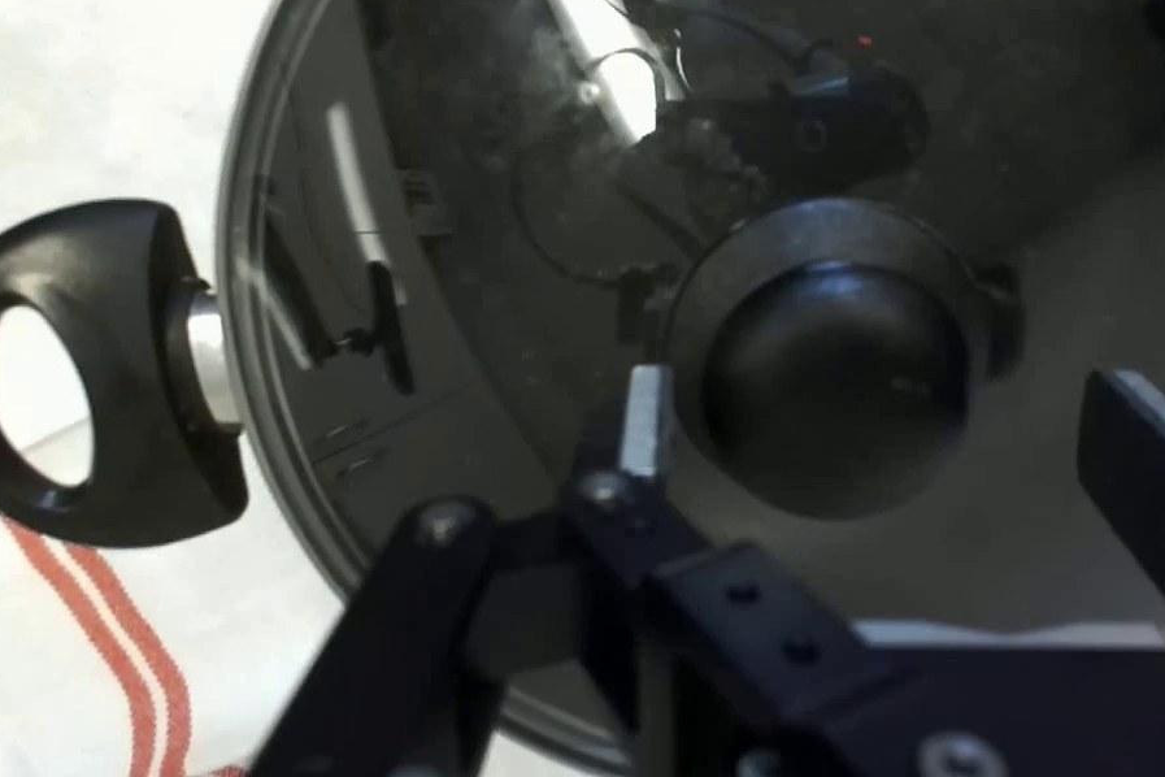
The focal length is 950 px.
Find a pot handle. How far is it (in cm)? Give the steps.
Position in the image: (94, 265)
Edges: (40, 216), (106, 546)
Span in pixels = √((106 − 40)² + (546 − 216)²) = 337 px
Physical span ≈ 7.5 cm
Depth = focal length × physical span / span in pixels = 950 × 7.5 / 337 = 21.1 cm
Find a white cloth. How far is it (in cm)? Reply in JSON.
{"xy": [105, 662], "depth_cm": 34.5}
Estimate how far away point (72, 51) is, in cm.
29.3
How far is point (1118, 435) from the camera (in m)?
0.152
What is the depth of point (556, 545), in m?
0.116
